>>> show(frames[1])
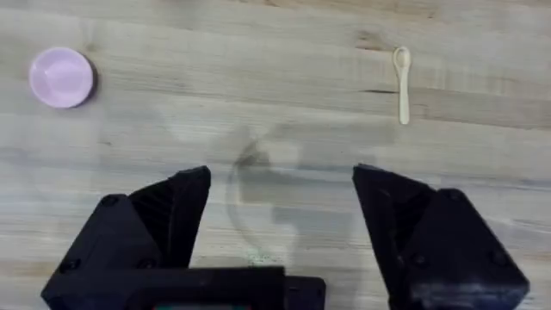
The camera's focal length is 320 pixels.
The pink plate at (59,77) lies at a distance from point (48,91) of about 2.3 centimetres.
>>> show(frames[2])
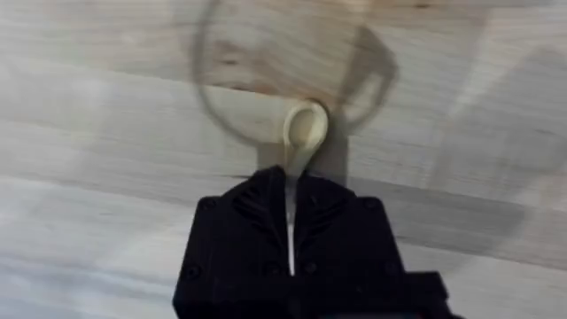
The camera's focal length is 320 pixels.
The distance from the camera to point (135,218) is 24.6 centimetres.
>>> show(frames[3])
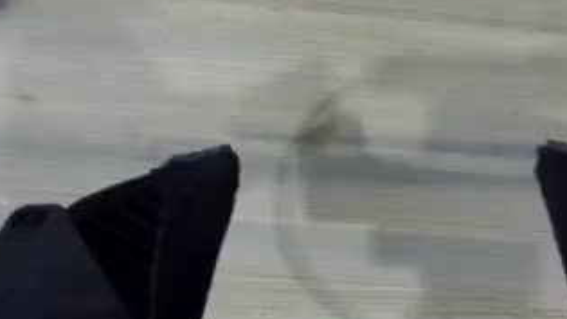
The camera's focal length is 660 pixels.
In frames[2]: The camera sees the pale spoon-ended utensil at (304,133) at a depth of 20.2 centimetres.
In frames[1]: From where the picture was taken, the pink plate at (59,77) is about 41.5 centimetres away.
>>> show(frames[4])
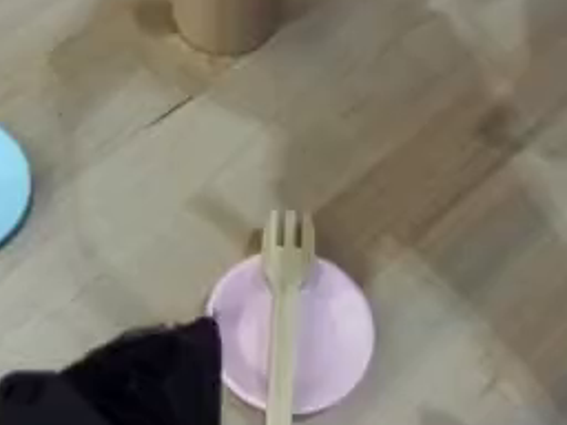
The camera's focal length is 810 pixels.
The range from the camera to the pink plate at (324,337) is 37.7 centimetres.
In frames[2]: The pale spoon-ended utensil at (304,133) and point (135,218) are 14.7 centimetres apart.
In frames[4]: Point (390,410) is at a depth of 37.2 centimetres.
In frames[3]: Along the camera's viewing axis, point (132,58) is 44.9 centimetres out.
